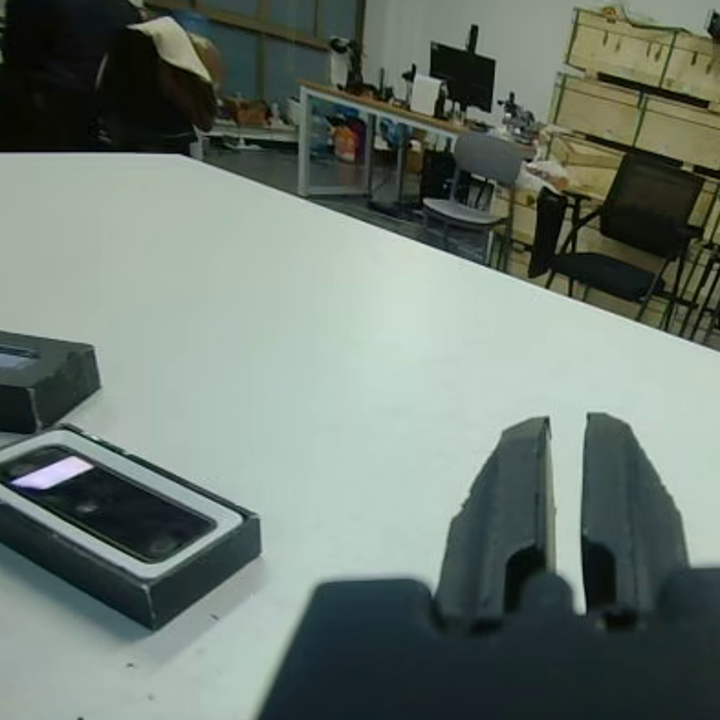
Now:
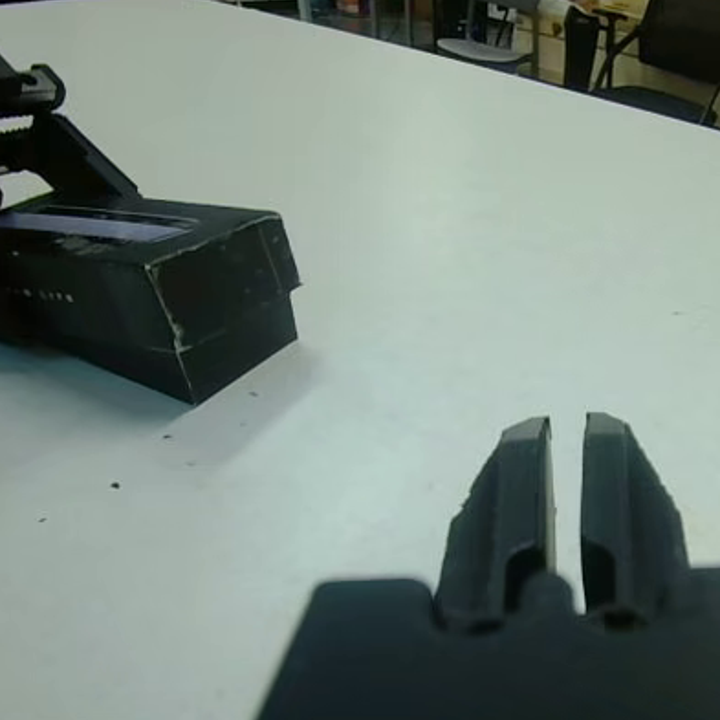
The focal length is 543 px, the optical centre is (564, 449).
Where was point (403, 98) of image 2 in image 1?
[390, 291]
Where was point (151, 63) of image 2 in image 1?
[158, 239]
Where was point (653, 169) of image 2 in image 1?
[605, 373]
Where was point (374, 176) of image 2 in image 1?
[358, 378]
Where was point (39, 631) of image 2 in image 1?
out of view
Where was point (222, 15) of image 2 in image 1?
[230, 189]
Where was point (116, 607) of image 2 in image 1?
out of view
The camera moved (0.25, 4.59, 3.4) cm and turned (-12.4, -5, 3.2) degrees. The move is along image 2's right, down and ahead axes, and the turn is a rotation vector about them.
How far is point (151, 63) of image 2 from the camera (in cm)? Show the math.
Same point in image 1: (158, 239)
Lens distortion: too large to triangulate
Depth ≈ 45.1 cm
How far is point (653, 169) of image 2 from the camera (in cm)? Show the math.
Same point in image 1: (605, 373)
Lens distortion: small
With the camera's turn undone = (605, 373) rotated by (12.4, 5, -3.2) degrees = (649, 242)
Disparity in y = 242 - 169 = 73 px
Pixels from centre = 242 - 449 = -207 px
Depth = (focal length * move down - pixels from centre * move ahead) / disparity = (543 * 4.59 - (-207) * 3.4) / 73 = (2492.37 - (-703.8)) / 73 = 3196.17 / 73 = 43.8 cm
